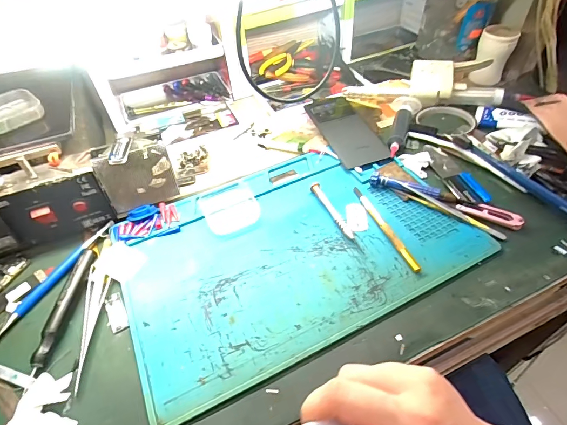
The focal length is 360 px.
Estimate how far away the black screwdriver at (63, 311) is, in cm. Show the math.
Edge pixels: (90, 248), (33, 375)
True size across the line of sight ≈ 13.8 cm
Size in pixels = √((90 − 33)² + (375 − 248)²) = 139 px
Distance = focal length × true size / size in pixels = 360 × 13.8 / 139 = 35.7 cm
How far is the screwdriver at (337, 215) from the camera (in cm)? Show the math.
Edge pixels: (312, 183), (359, 248)
True size across the line of sight ≈ 9.5 cm
Size in pixels = √((359 − 312)² + (248 − 183)²) = 80 px
Distance = focal length × true size / size in pixels = 360 × 9.5 / 80 = 42.8 cm
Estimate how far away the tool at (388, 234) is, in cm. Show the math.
Edge pixels: (354, 188), (420, 272)
True size across the line of sight ≈ 12.2 cm
Size in pixels = √((420 − 354)² + (272 − 188)²) = 107 px
Distance = focal length × true size / size in pixels = 360 × 12.2 / 107 = 41.0 cm
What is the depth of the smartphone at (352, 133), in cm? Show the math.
Edge pixels: (324, 99), (372, 163)
True size across the line of sight ≈ 12.1 cm
Size in pixels = √((372 − 324)² + (163 − 99)²) = 80 px
Distance = focal length × true size / size in pixels = 360 × 12.1 / 80 = 54.5 cm
